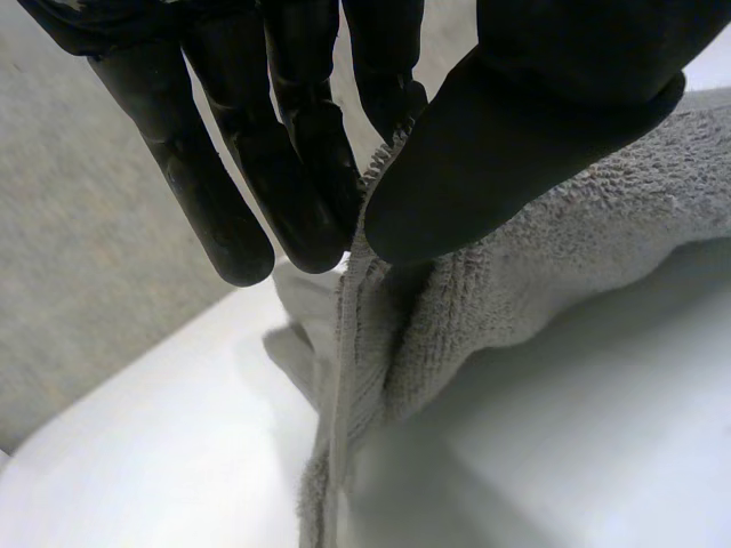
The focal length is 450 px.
depth of the point at (176, 292): 65 cm.
real distance the point at (131, 284) to the point at (255, 352): 26 cm.
range to the point at (131, 284): 62 cm.
the point at (67, 428) z-depth: 56 cm.
distant one of the point at (153, 175), the point at (351, 134): The point at (351, 134).
camera depth of the point at (255, 352): 49 cm.
depth to the point at (35, 432): 61 cm.
3D distance between the point at (67, 428) and the point at (35, 432): 9 cm.
